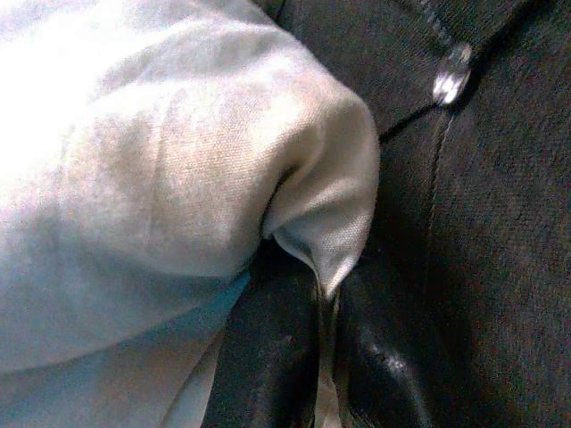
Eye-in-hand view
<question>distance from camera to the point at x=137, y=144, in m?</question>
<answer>0.061 metres.</answer>
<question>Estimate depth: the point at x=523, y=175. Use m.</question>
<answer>0.077 metres.</answer>
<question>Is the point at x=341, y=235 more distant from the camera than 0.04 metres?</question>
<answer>Yes.</answer>
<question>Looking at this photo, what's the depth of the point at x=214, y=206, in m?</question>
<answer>0.060 metres.</answer>
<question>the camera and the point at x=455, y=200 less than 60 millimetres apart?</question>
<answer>No.</answer>
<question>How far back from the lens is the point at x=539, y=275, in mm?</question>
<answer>75 millimetres.</answer>
